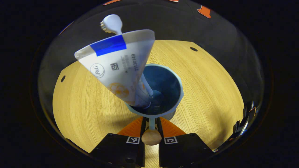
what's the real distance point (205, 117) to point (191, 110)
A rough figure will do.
8 centimeters.
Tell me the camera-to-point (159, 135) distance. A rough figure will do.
7 centimeters.
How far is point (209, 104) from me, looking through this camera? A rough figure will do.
23 centimeters.
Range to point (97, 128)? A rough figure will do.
18 centimeters.
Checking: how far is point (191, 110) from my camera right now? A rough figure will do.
22 centimeters.
